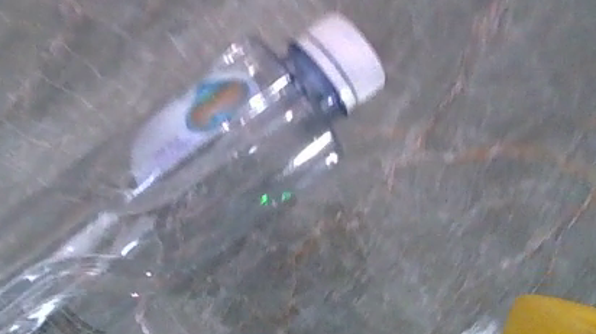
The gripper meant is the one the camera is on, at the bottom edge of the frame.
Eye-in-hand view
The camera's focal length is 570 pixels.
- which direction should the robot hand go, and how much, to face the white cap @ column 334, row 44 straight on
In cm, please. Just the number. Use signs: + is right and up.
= [3.8, 0.8]
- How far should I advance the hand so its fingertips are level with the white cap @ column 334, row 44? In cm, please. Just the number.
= 11.3
